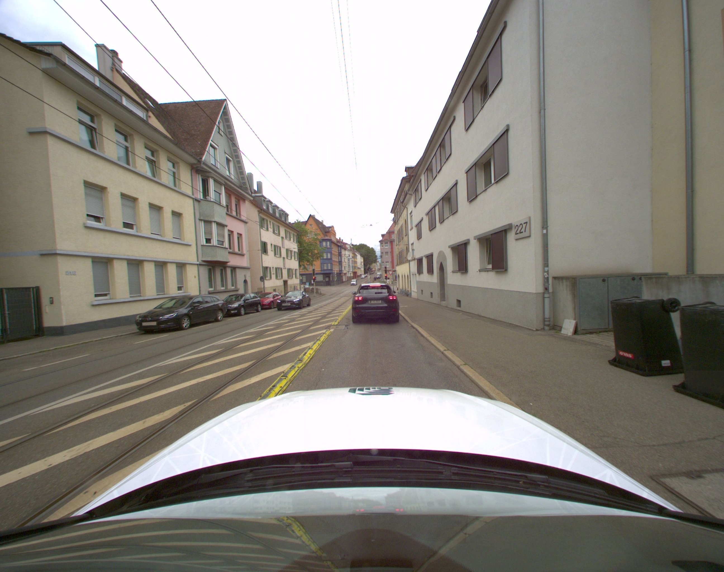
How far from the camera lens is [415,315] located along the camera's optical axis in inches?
521

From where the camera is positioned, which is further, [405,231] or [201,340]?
[405,231]

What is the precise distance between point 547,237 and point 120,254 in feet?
58.3

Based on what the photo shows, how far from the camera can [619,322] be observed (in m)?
3.98

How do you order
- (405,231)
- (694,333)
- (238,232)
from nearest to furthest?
(694,333)
(238,232)
(405,231)

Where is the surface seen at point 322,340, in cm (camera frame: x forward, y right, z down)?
(771, -128, 156)

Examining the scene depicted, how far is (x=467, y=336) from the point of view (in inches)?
287

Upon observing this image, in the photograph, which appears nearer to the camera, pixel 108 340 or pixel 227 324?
pixel 108 340

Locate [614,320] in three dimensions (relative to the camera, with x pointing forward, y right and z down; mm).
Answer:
(4079, 3718, 534)

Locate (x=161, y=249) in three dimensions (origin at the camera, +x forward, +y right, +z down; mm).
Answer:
(15886, -12031, -2037)

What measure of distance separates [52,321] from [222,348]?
8967mm

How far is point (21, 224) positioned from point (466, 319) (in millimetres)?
17611

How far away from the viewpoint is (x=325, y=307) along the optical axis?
72.6 ft

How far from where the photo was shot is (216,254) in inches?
812

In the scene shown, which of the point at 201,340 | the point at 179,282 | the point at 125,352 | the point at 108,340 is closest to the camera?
the point at 125,352

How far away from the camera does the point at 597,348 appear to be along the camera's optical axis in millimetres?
5083

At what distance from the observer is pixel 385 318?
11.3 metres

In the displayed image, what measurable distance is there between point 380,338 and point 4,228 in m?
15.2

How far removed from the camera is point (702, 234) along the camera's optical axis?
19.4 ft

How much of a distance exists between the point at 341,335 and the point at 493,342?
441 cm

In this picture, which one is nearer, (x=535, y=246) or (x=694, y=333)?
(x=694, y=333)

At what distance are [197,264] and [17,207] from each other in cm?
877

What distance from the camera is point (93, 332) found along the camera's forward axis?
1168 cm
